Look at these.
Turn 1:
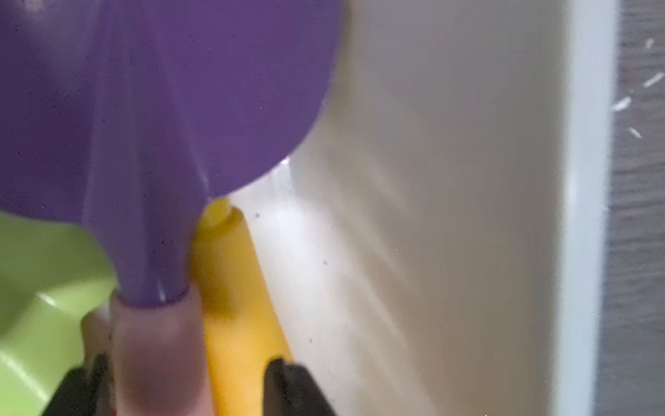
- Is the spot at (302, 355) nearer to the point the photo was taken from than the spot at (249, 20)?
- nope
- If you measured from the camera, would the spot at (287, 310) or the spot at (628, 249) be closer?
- the spot at (287, 310)
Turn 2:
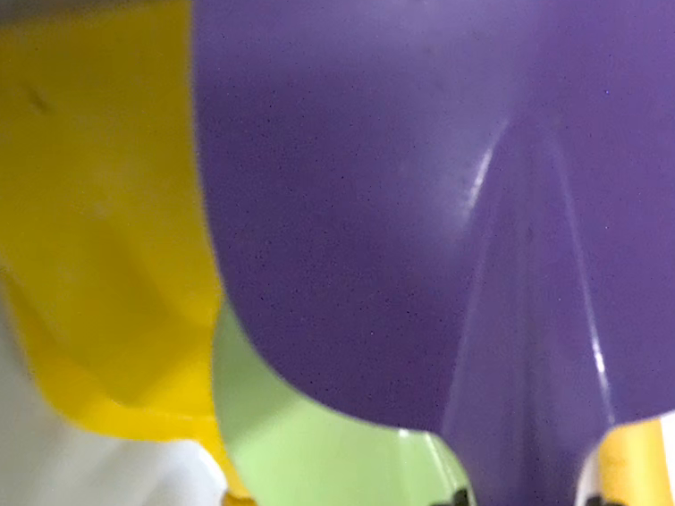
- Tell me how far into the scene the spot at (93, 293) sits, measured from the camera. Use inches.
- 4.9 inches
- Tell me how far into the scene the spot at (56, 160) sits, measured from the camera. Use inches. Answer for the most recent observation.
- 4.4 inches
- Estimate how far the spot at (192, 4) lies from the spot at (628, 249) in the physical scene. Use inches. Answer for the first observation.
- 5.9 inches
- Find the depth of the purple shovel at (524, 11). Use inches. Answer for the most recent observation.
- 2.3 inches
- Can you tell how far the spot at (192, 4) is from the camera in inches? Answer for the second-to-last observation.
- 2.6 inches
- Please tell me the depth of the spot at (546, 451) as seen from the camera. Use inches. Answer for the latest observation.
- 2.6 inches
